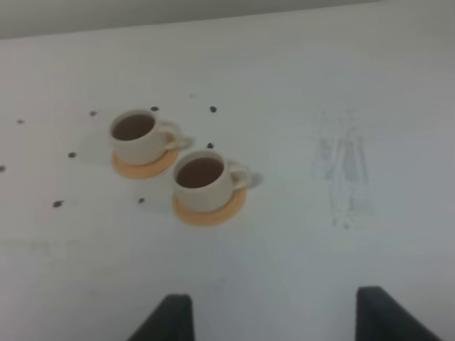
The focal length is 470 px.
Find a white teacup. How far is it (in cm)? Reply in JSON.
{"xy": [205, 185], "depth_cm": 45.9}
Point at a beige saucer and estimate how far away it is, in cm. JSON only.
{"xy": [151, 169], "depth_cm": 50.2}
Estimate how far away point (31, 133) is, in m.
0.576
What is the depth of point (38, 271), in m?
0.439
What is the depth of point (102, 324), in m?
0.395
